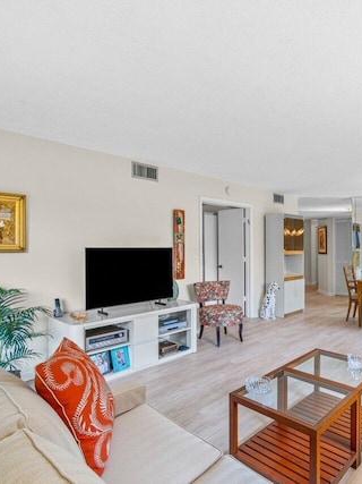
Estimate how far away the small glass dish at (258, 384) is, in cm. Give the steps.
Edge pixels: (244, 385), (271, 385)
Real span ≈ 17.0 cm
Span in the image = 271 - 244 = 27 px
Focal length ≈ 320 px
Depth = focal length · real span / span in the image = 320 · 17.0 / 27 = 201.5 cm
